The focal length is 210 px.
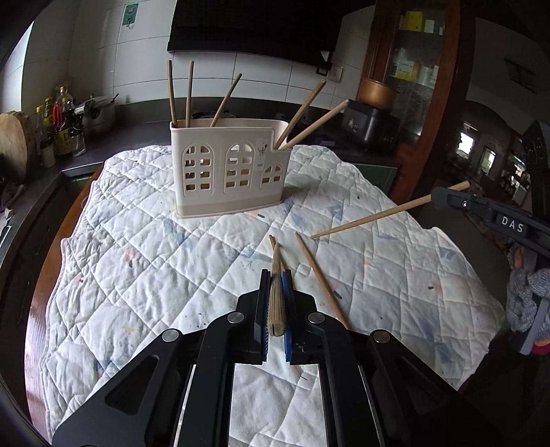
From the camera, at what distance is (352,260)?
0.308 meters

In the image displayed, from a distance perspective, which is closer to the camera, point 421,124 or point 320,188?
point 320,188

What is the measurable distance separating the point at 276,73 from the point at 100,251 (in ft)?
3.915

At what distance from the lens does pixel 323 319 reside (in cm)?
7.2

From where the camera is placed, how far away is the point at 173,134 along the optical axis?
0.777ft

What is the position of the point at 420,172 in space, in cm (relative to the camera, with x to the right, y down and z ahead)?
(78.2, -27.2, 94.2)

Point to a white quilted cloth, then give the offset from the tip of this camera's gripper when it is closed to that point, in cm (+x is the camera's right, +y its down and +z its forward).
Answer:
(144, 261), offset (-17.5, 1.7, 10.7)

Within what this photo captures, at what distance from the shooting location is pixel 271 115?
3.684ft

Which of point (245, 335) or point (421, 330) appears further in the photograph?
point (421, 330)

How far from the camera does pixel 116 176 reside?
1.263 feet

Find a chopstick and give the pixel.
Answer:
(276, 292)

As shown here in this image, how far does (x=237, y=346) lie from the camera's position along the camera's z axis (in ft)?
0.209

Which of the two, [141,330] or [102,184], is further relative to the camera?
[102,184]

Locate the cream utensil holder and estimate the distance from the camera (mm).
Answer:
(229, 169), 301 mm

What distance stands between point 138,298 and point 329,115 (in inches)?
14.56

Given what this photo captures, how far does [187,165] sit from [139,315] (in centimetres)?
20.8

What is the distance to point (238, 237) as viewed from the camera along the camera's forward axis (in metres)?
0.306

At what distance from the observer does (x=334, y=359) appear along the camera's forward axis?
52 millimetres

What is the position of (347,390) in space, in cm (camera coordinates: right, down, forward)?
(1.8, 4.3, 4.0)

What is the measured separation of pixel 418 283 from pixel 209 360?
352mm
